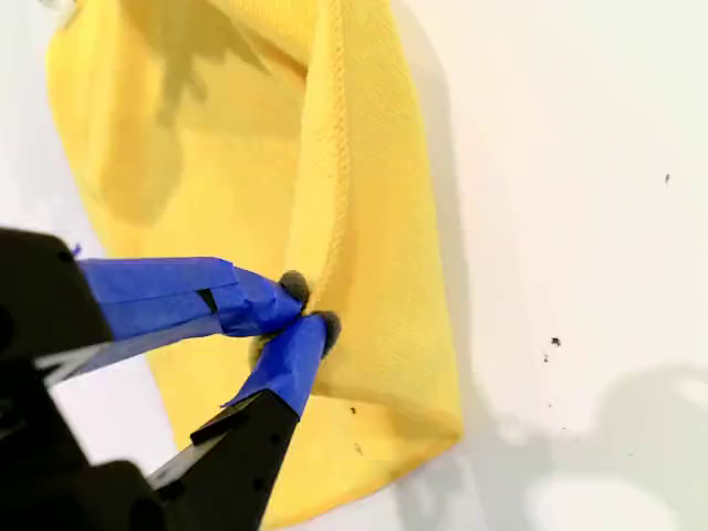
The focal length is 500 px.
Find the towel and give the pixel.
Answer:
[376,221]

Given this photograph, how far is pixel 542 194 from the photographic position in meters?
0.204

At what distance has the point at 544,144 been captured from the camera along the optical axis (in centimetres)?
20.0

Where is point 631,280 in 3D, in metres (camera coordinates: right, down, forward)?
(0.105, 0.006, 0.193)

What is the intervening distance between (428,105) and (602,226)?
0.286ft

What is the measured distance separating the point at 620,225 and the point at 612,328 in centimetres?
4.1

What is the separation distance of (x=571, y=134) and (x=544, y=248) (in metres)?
0.046

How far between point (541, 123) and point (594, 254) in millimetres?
56

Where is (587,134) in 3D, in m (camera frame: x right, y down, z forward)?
(0.088, -0.050, 0.193)

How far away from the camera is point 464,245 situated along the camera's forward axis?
22.1cm

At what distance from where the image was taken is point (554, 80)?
0.195 m

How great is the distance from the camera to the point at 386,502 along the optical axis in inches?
10.10

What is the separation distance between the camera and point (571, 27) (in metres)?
0.190

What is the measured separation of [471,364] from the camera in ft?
0.746

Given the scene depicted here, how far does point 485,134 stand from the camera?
0.690 ft
